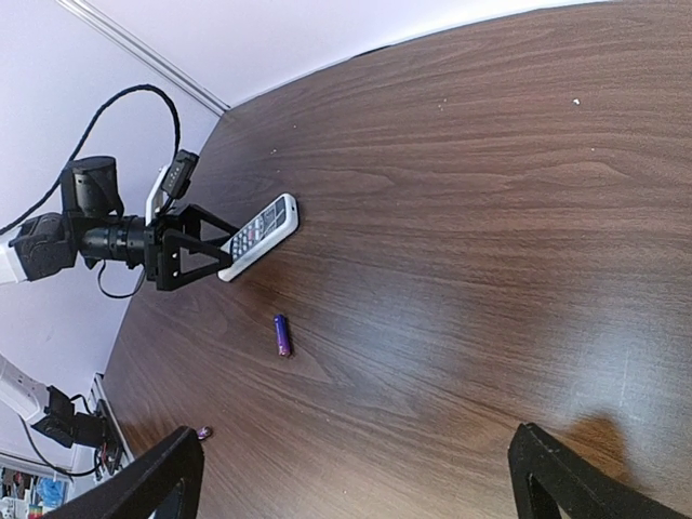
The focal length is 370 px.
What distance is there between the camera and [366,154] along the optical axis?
1.260 feet

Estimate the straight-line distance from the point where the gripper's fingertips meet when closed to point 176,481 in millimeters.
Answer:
50

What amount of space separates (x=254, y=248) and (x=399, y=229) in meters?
0.185

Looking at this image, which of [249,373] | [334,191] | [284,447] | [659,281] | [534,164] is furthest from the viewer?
[334,191]

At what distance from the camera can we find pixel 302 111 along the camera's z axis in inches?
20.93

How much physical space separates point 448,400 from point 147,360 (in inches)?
19.90

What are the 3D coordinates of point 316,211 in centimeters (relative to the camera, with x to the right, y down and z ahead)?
(-3.8, -5.0, 39.5)

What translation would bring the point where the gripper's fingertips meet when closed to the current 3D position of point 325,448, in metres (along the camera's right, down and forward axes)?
(-0.021, 0.095, 0.169)

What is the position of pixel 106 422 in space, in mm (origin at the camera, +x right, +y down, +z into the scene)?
(-454, 306, 528)

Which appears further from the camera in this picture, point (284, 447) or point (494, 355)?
point (284, 447)

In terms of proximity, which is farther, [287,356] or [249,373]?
[249,373]

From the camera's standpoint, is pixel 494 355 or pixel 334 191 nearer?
pixel 494 355

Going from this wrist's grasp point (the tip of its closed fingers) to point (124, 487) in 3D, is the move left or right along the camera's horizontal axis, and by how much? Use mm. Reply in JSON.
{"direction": "left", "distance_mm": 50}

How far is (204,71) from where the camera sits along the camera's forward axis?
2.401ft

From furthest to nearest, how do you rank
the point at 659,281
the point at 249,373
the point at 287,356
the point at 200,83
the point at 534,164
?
the point at 200,83
the point at 249,373
the point at 287,356
the point at 534,164
the point at 659,281

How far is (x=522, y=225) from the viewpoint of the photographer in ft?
0.786

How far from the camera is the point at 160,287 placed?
1.178ft

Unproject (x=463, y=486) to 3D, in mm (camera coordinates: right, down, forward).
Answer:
(69, 141, 189)

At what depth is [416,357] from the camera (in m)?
0.250

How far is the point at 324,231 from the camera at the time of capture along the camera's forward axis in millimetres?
370

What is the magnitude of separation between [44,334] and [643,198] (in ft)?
3.194

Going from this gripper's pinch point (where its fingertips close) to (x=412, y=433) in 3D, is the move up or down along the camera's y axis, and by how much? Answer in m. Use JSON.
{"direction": "down", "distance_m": 0.064}

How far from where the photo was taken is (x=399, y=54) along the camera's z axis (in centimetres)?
43.8

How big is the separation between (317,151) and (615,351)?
389 mm

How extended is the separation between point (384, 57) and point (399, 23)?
0.202 feet

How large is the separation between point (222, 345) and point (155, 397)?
0.605ft

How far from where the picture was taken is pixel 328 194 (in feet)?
1.291
